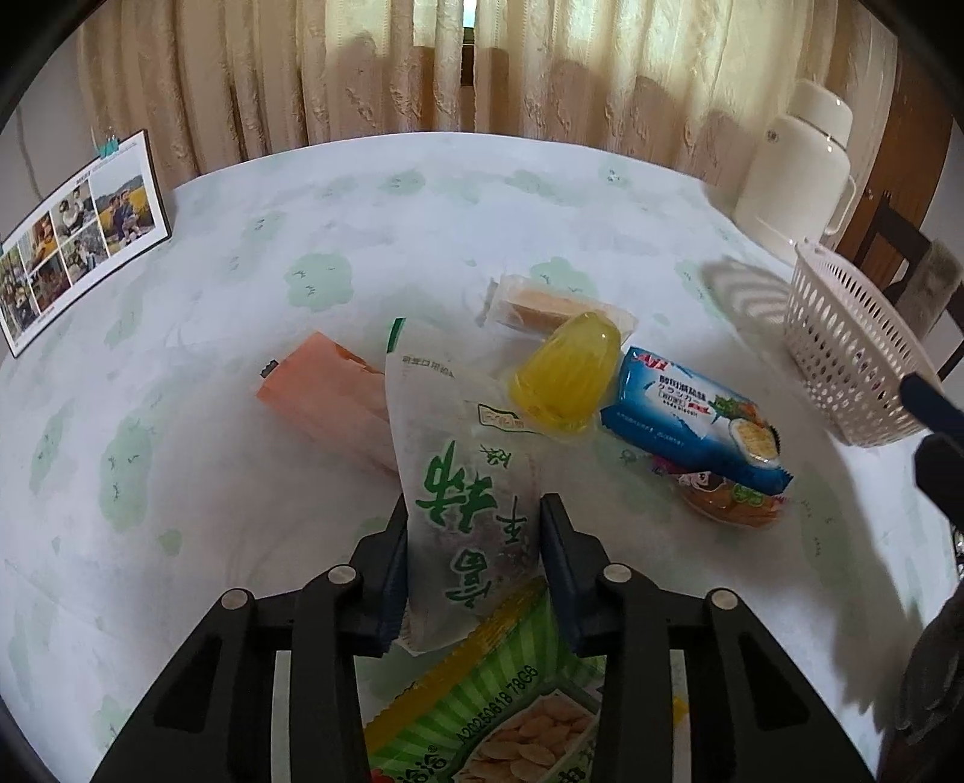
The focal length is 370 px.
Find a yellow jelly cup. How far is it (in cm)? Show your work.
Position in the image: (567, 374)
Opposite edges: (543, 343), (603, 402)
Size in pixels = sqrt((603 - 543)^2 + (402 - 343)^2) = 84 px
Real size ≈ 3.3 cm
Distance = focal length * real size / size in pixels = 370 * 3.3 / 84 = 14.5 cm
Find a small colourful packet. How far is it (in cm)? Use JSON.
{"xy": [729, 500], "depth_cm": 12.1}
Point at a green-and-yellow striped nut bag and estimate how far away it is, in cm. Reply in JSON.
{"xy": [507, 693], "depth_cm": 7.9}
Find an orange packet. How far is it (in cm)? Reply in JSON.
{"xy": [326, 398], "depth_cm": 14.8}
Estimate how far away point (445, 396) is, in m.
0.12
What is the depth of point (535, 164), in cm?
34.4
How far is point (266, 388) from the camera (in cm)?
15.0
